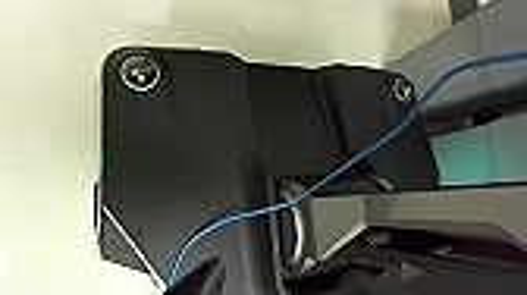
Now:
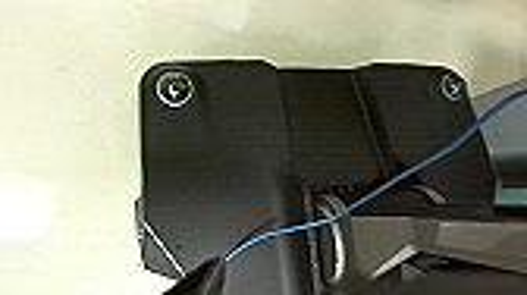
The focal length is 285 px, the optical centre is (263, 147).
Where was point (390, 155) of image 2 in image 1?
[347, 148]
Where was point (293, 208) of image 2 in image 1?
[256, 194]
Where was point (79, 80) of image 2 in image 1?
[33, 63]
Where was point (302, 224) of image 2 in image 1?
[265, 208]
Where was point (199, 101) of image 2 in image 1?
[164, 88]
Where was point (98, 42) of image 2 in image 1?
[57, 25]
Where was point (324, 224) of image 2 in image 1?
[286, 208]
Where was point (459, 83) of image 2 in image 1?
[409, 87]
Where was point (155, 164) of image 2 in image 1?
[117, 148]
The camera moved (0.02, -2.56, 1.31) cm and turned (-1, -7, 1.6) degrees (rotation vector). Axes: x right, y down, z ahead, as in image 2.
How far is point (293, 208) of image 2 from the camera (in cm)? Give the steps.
Same point in image 1: (256, 194)
Lens distortion: small
With the camera's turn undone = (256, 194) rotated by (1, 7, -1.6) degrees = (292, 189)
Shift in y = 189 - 208 = -19 px
Pixels from centre = 189 - 147 = 42 px
Depth = (focal length × move down - pixels from centre × move ahead) / shift = (285 × (-2.56) - 42 × 1.31) / (-19) = (-729.6 - 55.02) / (-19) = -784.62 / (-19) = 41.3 cm
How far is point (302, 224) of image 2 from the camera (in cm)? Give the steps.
Same point in image 1: (265, 208)
Lens distortion: small
With the camera's turn undone = (265, 208) rotated by (1, 7, -1.6) degrees = (302, 203)
Shift in y = 203 - 224 = -21 px
Pixels from centre = 203 - 147 = 56 px
Depth = (focal length × move down - pixels from centre × move ahead) / shift = (285 × (-2.56) - 56 × 1.31) / (-21) = (-729.6 - 73.36) / (-21) = -802.96 / (-21) = 38.2 cm
